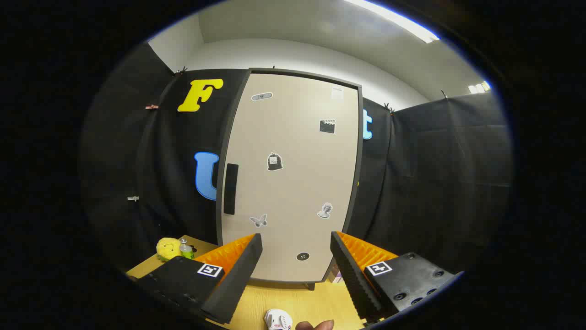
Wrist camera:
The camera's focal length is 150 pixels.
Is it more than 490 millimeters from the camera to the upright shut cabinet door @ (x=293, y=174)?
no
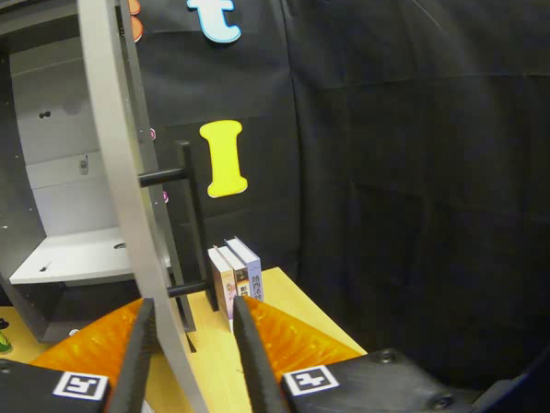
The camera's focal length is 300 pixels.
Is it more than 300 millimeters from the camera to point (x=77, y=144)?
yes
